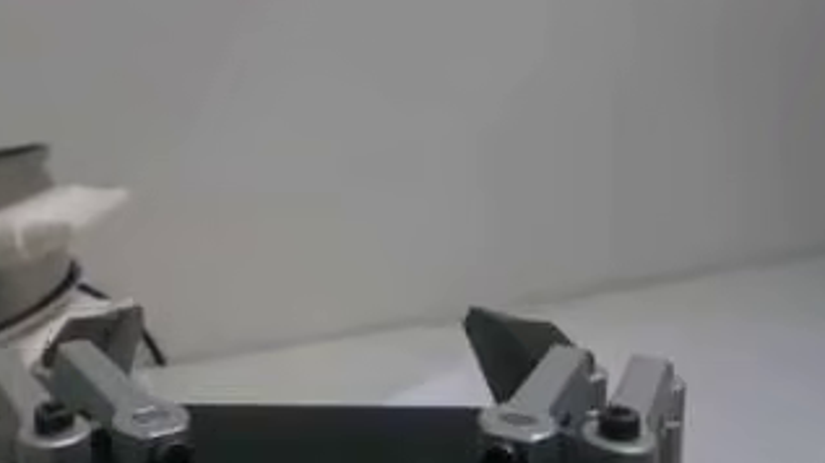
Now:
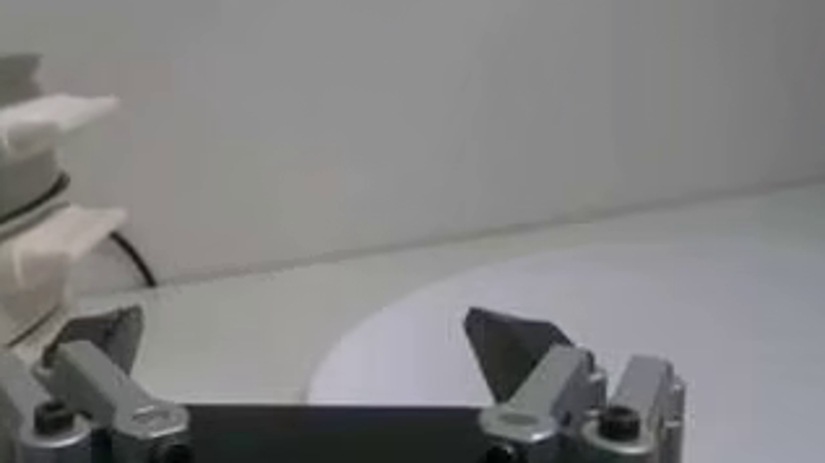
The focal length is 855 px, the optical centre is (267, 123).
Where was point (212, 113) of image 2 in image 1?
[221, 189]
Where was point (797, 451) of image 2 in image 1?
out of view
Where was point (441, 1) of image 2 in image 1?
[448, 74]
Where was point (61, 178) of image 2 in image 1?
[72, 269]
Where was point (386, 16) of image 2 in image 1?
[393, 91]
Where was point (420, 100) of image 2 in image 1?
[429, 172]
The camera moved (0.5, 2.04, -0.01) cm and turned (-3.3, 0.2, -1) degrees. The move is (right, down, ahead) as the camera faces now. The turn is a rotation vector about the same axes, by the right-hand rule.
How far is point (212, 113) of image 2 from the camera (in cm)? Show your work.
Same point in image 1: (221, 189)
Lens distortion: small
Corrected for the turn = (221, 189) rotated by (3.3, -0.2, 1) degrees = (217, 139)
Parallax in y = 139 - 113 = 26 px
Pixels from centre = 139 - 123 = 16 px
Depth = (focal length * move down - pixels from centre * move ahead) / parallax = (855 * 2.04 - 16 * (-0.01)) / 26 = (1744.2 - (-0.16)) / 26 = 1744.36 / 26 = 67.1 cm
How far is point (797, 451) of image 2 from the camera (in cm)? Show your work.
Same point in image 1: out of view, so can't triangulate
Depth ≈ 34.9 cm
